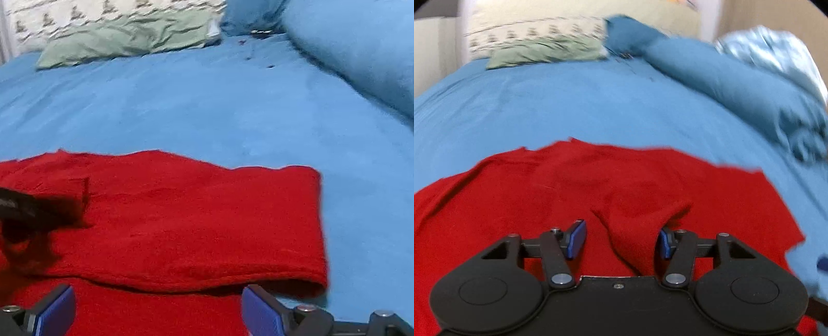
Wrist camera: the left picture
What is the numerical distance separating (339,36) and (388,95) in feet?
0.623

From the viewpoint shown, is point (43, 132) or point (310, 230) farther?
point (43, 132)

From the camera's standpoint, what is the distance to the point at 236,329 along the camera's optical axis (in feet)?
0.524

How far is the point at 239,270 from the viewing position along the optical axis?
0.178 metres

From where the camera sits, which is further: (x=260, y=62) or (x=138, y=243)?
(x=260, y=62)

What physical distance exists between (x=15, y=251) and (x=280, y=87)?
0.463 m

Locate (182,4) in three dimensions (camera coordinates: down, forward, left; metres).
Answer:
(-0.676, 1.360, 0.080)

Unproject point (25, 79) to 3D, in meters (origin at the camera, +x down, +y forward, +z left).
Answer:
(-0.290, 0.980, 0.546)

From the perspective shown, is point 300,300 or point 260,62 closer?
point 300,300

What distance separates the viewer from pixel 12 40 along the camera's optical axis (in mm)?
1603

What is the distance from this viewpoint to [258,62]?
780mm

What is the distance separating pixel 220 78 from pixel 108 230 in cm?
47.9

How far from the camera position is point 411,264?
0.606 ft

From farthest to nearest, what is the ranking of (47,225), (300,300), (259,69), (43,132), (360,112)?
1. (259,69)
2. (43,132)
3. (360,112)
4. (47,225)
5. (300,300)

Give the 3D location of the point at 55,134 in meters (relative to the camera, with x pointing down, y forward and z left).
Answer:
(-0.051, 0.459, 0.206)

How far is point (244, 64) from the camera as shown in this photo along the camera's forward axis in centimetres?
77.5

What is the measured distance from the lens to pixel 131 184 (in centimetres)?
28.3

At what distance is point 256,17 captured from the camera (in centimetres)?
120.4

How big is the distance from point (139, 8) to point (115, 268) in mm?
1417

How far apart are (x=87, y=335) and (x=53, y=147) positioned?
30.4cm

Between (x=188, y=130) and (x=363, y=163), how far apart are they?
0.652 feet

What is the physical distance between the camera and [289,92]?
1.689 feet

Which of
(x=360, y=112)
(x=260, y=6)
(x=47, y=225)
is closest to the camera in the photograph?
(x=47, y=225)
